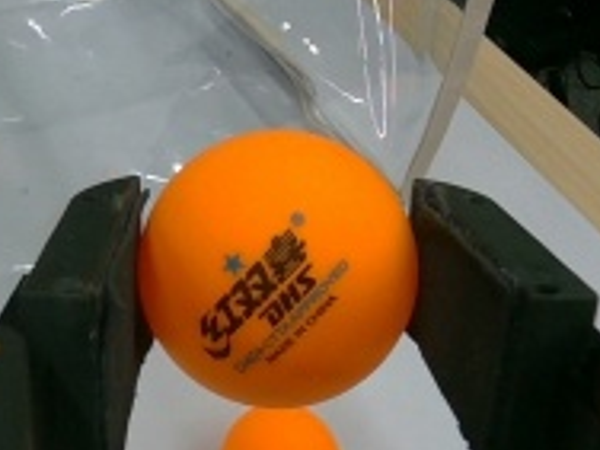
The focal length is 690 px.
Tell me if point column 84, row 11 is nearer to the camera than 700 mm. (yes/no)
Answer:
Yes.
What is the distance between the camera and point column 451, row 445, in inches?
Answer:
10.9 in.
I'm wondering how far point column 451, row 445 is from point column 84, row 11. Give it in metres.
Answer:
0.294 m.
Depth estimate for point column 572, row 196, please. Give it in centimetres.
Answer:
42.9 cm.
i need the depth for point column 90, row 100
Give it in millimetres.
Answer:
340 mm.
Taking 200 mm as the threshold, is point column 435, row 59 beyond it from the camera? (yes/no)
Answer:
Yes.
